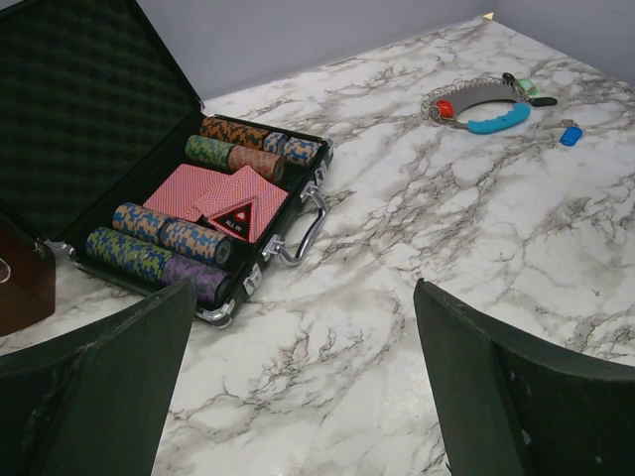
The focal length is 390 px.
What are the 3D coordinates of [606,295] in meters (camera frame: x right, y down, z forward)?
(0.311, 0.057, 0.417)

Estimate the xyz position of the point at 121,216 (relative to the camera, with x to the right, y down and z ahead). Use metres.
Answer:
(-0.234, -0.031, 0.455)

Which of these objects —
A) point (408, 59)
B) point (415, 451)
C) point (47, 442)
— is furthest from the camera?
point (408, 59)

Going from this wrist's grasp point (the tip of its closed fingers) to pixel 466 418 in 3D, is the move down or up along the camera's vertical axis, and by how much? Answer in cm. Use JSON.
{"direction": "down", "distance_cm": 2.7}

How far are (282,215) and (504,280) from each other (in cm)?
26.2

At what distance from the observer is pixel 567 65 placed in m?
0.719

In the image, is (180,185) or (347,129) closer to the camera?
(180,185)

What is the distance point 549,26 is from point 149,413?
0.991m

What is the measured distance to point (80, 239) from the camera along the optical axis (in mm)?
445

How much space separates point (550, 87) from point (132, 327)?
2.585ft

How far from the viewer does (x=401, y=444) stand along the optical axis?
333 millimetres

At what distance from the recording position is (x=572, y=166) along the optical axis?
54.7cm

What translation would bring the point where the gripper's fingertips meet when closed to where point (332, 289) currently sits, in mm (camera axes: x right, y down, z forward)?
(20, 33, 285)

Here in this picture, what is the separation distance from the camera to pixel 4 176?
0.399m

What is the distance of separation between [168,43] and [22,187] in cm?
32.8

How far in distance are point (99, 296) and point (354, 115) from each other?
1.506ft

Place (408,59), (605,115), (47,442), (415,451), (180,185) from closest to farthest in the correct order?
(47,442), (415,451), (180,185), (605,115), (408,59)

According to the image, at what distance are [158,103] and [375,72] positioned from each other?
0.399 metres

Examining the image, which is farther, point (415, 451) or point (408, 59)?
point (408, 59)

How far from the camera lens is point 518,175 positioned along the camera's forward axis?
1.770 ft

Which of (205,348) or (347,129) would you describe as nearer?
(205,348)

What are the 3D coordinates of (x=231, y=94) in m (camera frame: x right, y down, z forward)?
(-0.160, -0.268, 0.699)

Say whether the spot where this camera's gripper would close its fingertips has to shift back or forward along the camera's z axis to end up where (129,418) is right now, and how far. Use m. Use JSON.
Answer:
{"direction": "back", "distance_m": 0.049}

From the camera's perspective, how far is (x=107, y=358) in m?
0.089

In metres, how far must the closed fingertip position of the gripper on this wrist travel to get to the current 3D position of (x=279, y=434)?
0.247

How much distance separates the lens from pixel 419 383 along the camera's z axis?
0.366 metres

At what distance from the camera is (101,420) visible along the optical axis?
8.7 cm
